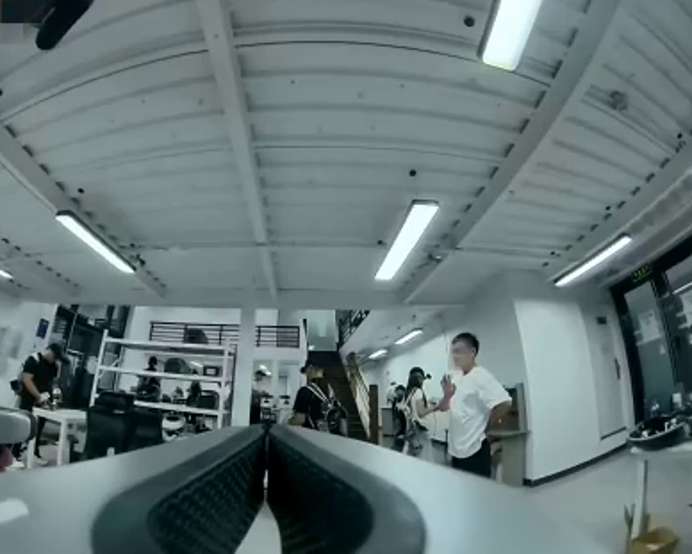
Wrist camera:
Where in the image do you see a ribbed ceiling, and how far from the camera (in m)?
x=295, y=63, 1.70 m
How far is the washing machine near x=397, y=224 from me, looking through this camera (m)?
Not in the image
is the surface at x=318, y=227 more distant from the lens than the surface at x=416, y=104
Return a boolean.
True
